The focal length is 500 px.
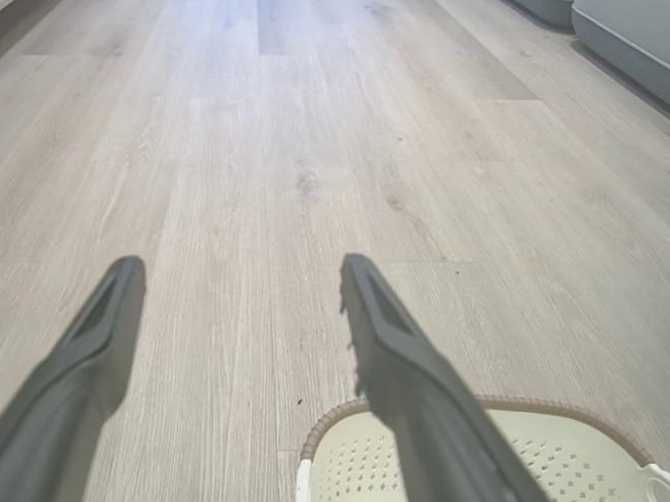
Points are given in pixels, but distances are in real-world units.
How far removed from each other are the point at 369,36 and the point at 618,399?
1.377 m

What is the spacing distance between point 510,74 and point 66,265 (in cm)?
133.1

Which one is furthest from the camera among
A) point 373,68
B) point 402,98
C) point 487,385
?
point 373,68

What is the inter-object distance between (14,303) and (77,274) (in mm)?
100

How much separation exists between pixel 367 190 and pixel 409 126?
0.309 m

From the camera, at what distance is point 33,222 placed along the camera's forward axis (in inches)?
32.37

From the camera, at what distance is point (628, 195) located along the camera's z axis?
1067 millimetres

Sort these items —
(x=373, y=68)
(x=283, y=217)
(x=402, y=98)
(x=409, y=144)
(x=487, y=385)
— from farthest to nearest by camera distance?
(x=373, y=68) > (x=402, y=98) > (x=409, y=144) > (x=283, y=217) > (x=487, y=385)

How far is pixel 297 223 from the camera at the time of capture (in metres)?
0.896

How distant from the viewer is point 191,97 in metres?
1.241

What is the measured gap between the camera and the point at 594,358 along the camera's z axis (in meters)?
0.750

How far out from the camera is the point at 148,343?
67.0 cm

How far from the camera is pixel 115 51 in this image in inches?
56.51

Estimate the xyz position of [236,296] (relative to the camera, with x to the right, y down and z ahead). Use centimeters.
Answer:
(-15.2, 7.0, 75.5)

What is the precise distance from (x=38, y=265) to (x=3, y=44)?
1.129 m

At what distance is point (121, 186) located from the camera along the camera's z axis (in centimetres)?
92.4

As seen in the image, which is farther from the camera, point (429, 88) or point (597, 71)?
point (597, 71)

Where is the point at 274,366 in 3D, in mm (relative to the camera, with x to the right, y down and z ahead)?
(-84, 154, 672)

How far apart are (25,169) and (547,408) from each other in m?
0.993

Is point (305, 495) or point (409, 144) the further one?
point (409, 144)

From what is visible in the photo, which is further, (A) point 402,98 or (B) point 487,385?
(A) point 402,98

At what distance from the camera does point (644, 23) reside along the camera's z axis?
1392mm

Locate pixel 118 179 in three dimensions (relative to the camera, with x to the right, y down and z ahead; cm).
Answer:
(-43.9, -14.4, 94.4)
